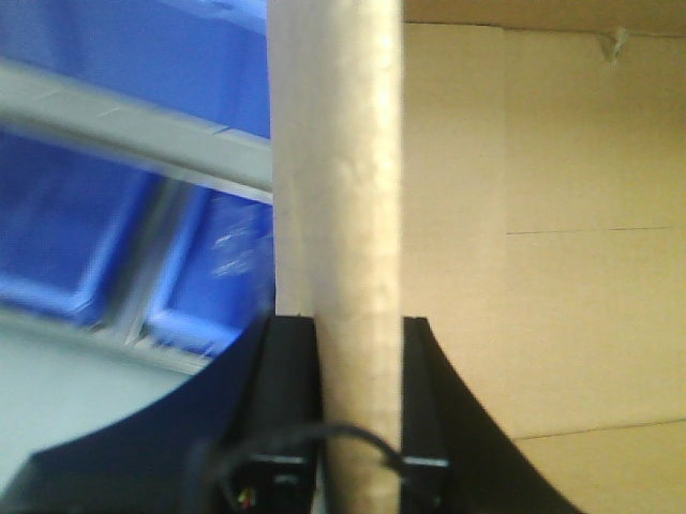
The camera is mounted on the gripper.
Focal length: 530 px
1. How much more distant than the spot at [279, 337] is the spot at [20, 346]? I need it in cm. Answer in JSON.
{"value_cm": 101.1}
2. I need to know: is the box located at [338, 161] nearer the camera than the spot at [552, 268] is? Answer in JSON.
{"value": true}
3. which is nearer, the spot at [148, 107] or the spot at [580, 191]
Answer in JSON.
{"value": "spot at [580, 191]"}
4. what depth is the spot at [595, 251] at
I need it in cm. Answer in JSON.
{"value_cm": 34.0}
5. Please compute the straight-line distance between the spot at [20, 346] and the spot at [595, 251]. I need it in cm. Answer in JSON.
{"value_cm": 114.3}
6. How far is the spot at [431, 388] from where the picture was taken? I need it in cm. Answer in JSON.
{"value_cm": 8.6}
